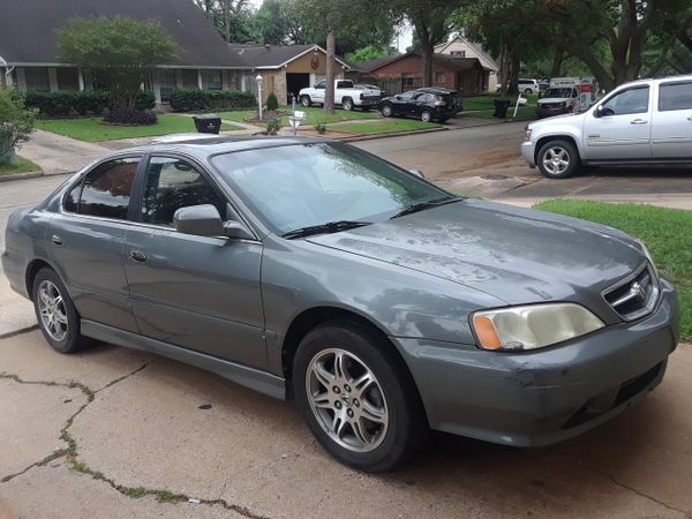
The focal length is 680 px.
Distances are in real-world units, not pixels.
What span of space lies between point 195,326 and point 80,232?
1.34m

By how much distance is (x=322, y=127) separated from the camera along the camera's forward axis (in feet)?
85.1

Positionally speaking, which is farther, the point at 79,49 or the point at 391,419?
the point at 79,49

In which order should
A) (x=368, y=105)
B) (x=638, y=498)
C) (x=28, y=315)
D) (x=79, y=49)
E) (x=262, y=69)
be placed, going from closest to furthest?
(x=638, y=498) < (x=28, y=315) < (x=79, y=49) < (x=368, y=105) < (x=262, y=69)

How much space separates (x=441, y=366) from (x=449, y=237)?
86 cm

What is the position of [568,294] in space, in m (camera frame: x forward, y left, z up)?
(2.87, -0.94, -0.15)

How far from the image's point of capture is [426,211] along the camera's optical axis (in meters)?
4.01

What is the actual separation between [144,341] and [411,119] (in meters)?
31.5

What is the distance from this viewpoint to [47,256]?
4910 millimetres

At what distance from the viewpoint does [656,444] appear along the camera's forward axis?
335cm

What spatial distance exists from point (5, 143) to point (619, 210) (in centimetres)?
1542

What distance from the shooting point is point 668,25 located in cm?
2953

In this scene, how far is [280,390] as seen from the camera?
11.6 feet

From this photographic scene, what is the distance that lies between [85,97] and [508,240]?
31642mm

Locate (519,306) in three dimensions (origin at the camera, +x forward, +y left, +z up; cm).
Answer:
(279, -71, -19)

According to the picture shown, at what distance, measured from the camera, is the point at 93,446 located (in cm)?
366

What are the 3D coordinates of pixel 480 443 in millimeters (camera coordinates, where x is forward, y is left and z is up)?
(3484, -692, -947)

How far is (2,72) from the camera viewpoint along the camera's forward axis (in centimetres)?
3156

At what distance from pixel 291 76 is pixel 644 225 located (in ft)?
139

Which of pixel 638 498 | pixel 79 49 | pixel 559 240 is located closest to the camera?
pixel 638 498

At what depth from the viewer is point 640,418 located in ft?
11.8

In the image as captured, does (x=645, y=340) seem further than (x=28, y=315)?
No
